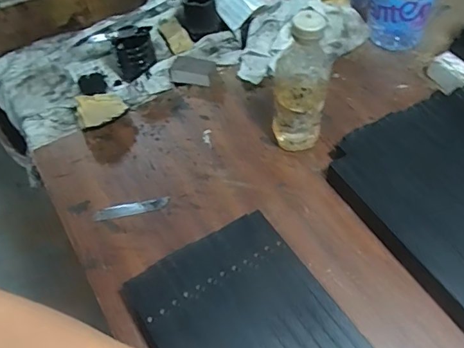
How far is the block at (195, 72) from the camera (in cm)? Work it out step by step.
Edge pixels: (170, 68), (214, 71)
Real size ≈ 7.4 cm
Size in pixels = √((214 − 170)² + (71 − 68)²) = 44 px
Focal length ≈ 440 px
Distance = focal length × real size ÷ size in pixels = 440 × 7.4 ÷ 44 = 74.0 cm
